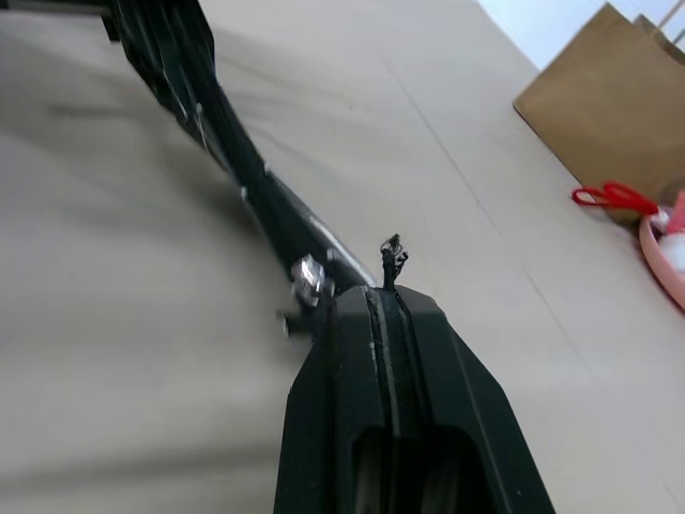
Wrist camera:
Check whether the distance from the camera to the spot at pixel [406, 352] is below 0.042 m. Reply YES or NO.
NO
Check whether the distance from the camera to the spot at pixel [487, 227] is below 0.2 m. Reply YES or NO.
NO
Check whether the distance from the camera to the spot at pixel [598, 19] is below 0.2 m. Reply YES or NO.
NO
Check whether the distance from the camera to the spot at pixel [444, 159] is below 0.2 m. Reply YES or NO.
NO
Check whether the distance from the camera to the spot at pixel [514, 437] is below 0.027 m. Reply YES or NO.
NO
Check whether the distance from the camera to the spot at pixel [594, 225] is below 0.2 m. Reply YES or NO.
NO
